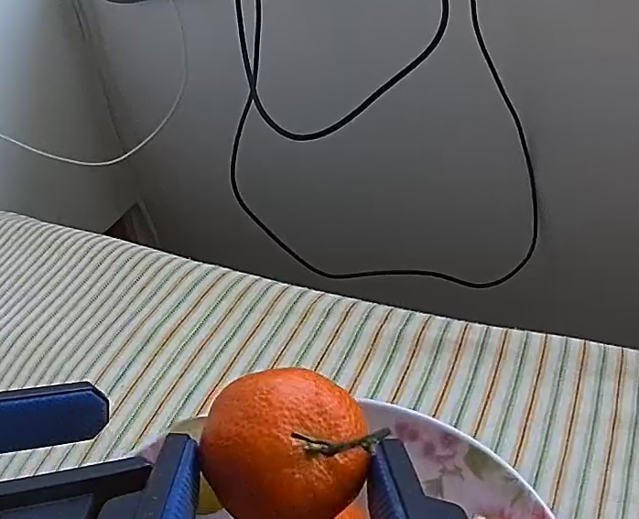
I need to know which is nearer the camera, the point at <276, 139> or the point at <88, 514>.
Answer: point at <88, 514>
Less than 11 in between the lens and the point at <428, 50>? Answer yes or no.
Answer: No.
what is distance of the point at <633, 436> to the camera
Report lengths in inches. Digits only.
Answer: 7.9
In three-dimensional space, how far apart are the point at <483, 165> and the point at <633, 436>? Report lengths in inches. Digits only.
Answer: 10.5
